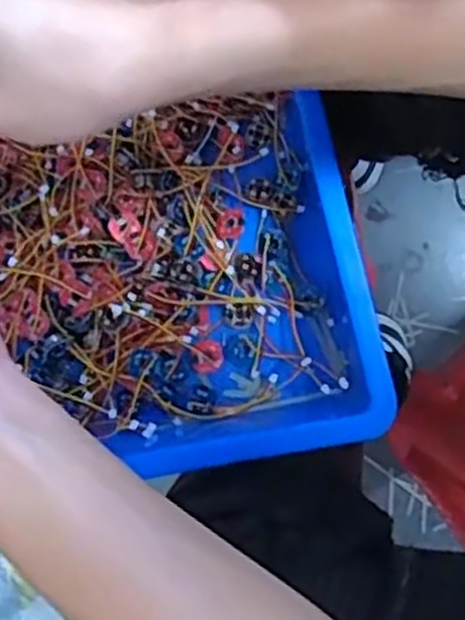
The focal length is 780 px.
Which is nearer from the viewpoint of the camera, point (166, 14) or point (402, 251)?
point (166, 14)

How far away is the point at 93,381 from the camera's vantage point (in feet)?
1.655

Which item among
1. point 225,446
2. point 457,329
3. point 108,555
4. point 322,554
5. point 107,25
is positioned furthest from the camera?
point 457,329

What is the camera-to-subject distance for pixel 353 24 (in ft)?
0.829

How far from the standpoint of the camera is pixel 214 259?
0.498m

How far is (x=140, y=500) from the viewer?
1.077ft

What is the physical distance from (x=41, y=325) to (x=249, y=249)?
14.2 centimetres

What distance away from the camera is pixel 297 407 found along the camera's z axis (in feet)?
1.684

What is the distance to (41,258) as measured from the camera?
49.7 centimetres

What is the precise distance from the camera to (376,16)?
0.828 ft

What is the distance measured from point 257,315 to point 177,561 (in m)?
0.212

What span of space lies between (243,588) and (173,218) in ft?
0.796

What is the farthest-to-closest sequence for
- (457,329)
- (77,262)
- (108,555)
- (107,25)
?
(457,329) > (77,262) > (108,555) > (107,25)

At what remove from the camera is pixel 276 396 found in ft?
1.681

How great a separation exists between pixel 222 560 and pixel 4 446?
9.7 centimetres

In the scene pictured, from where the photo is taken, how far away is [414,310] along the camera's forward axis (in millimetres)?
951

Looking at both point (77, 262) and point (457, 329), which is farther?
point (457, 329)

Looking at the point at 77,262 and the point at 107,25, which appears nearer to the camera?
the point at 107,25

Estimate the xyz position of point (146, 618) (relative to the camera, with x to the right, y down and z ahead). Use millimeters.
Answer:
(-32, 111, 309)

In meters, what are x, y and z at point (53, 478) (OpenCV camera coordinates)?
(-0.069, 0.063, 0.312)

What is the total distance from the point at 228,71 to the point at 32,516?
181 mm

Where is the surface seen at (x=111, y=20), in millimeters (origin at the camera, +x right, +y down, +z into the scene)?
(-40, -96, 244)

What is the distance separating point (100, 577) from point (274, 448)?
155 millimetres
